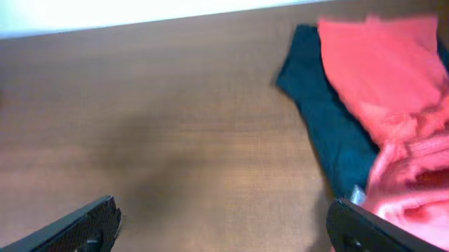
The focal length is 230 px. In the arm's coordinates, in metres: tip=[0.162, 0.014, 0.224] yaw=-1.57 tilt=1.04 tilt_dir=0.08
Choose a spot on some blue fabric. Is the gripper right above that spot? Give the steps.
Blue fabric: pixel (346, 150)
Spot straight below the gripper: below the image
Gap right in the image ≈ 0.149 m
Gap up in the image ≈ 0.132 m
Image right, in the arm's axes = (cos(yaw), sin(yaw)) = (cos(-1.57), sin(-1.57)) = (0.001, -1.000)
Image up, in the arm's axes = (-sin(yaw), cos(yaw)) = (1.000, 0.001)
Move = gap right · image right + gap up · image up = 0.149 · (0.001, -1.000) + 0.132 · (1.000, 0.001) = (0.132, -0.149) m
New position = tip + move = (0.162, 0.014) + (0.132, -0.149) = (0.294, -0.135) m
Length of the move = √(0.132² + (-0.149)²) = 0.199 m
Lined up (within 0.02 m)? 0.199 ≥ 0.02, so no
